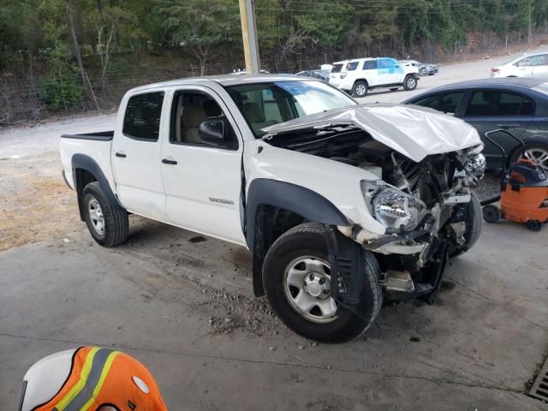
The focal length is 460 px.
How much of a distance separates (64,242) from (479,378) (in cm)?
509

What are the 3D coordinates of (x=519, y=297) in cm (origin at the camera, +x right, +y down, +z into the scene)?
(207, 78, 388)

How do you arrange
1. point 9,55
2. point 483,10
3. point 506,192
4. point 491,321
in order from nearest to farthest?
point 491,321
point 506,192
point 9,55
point 483,10

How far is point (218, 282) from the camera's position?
4.53 m

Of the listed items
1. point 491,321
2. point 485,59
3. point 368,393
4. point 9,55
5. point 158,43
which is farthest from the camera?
point 485,59

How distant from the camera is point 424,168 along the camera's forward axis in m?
3.50

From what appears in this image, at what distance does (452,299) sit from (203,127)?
2554 mm

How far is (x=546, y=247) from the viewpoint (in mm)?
4816

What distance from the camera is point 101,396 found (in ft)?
3.80

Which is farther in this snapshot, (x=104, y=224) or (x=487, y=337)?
(x=104, y=224)

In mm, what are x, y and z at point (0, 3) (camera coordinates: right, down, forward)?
(-16416, -12100, 27609)

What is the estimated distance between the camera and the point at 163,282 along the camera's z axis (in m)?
4.62

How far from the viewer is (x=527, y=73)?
1839 centimetres

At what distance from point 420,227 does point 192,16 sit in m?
36.6

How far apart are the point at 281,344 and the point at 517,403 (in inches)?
62.1

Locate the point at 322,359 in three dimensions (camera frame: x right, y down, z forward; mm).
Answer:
(342, 1087, 3254)

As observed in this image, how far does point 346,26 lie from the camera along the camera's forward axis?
46.8 meters

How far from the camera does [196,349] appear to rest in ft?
11.4

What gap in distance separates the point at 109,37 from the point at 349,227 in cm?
3450

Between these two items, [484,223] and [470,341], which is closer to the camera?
[470,341]

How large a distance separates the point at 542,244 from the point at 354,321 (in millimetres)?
2878

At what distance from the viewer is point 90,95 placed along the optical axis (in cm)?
3036

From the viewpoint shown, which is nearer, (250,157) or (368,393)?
(368,393)
